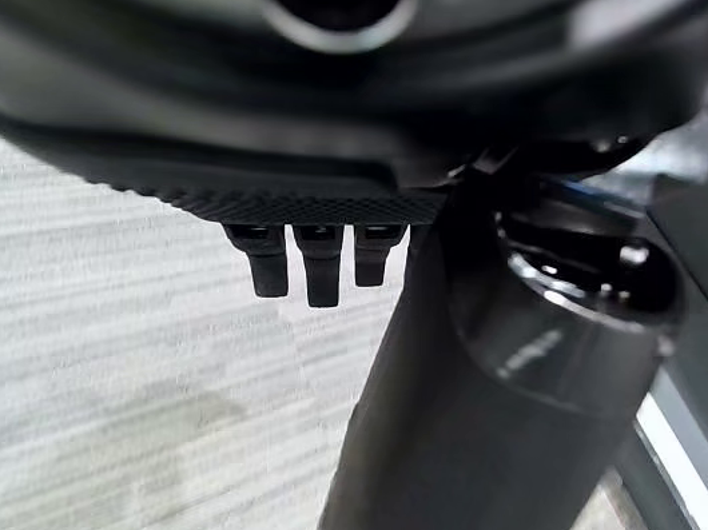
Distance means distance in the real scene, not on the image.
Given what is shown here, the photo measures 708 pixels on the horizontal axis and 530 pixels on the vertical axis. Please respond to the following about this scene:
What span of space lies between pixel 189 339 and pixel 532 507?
0.587m

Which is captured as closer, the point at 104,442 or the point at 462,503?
the point at 462,503

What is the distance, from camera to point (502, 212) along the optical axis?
0.067m

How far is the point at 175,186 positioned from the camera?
0.071 m

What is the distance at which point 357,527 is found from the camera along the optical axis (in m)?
0.092

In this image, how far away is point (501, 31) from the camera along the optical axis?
0.156 ft

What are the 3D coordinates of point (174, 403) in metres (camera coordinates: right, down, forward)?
(-0.241, 0.187, 0.552)

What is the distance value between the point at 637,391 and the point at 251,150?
0.068m

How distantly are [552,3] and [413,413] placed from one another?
0.065 m

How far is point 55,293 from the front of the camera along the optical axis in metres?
0.571

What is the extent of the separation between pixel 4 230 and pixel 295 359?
1.476 ft

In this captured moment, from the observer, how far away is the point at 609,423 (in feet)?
0.198

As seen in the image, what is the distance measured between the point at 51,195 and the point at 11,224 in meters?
0.066

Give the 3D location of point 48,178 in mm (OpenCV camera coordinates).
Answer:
(-461, -131, 628)

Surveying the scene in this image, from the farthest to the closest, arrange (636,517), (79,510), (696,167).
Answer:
(636,517) > (79,510) > (696,167)

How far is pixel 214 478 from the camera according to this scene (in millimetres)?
532

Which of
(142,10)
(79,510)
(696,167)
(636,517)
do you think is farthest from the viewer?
(636,517)

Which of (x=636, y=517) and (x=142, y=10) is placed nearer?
(x=142, y=10)

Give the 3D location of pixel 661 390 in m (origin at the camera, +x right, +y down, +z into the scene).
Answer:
(0.488, 0.199, 0.628)

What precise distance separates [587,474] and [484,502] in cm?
1.8

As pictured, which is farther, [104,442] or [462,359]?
[104,442]

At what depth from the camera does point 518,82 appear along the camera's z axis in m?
0.051

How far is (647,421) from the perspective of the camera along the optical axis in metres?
0.639
